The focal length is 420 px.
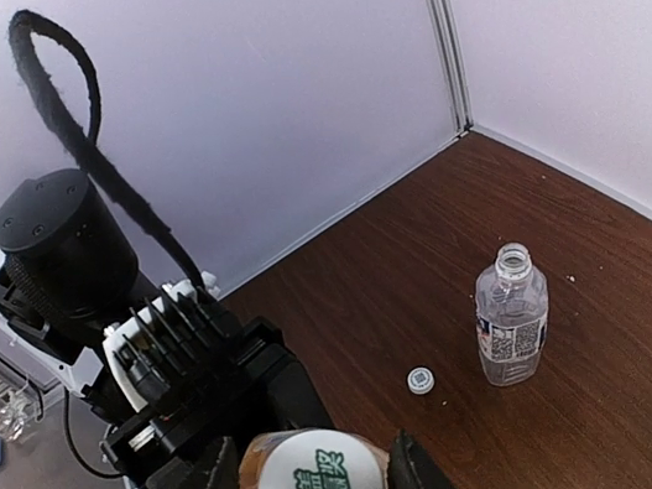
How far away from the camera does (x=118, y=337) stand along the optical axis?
113 millimetres

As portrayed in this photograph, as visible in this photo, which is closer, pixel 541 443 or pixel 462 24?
pixel 541 443

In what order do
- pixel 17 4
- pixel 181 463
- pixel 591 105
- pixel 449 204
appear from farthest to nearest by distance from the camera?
1. pixel 449 204
2. pixel 591 105
3. pixel 17 4
4. pixel 181 463

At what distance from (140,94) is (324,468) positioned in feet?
1.823

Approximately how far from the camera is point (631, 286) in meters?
0.449

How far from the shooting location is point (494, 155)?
28.02 inches

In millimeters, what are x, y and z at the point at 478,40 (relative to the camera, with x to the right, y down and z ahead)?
(275, -360, 655)

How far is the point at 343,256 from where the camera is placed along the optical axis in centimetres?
66.0

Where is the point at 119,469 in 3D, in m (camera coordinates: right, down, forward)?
(-0.087, 0.097, 0.147)

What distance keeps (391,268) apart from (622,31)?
0.474 meters

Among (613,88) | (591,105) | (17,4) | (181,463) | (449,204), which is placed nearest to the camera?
(181,463)

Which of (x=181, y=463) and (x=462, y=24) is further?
(x=462, y=24)

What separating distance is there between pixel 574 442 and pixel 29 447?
0.825 m

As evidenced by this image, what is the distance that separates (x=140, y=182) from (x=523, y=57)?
2.085ft

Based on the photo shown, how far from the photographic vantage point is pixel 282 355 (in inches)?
7.06

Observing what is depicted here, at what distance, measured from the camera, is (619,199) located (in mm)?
546

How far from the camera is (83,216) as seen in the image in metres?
0.161

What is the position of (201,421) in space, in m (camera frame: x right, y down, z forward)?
(-0.050, 0.072, 0.156)

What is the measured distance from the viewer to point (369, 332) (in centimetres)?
54.7

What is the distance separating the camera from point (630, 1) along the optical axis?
1.206ft

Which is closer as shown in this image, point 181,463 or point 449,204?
point 181,463

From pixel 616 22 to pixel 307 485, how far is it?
607 mm

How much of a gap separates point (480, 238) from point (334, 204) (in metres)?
0.286
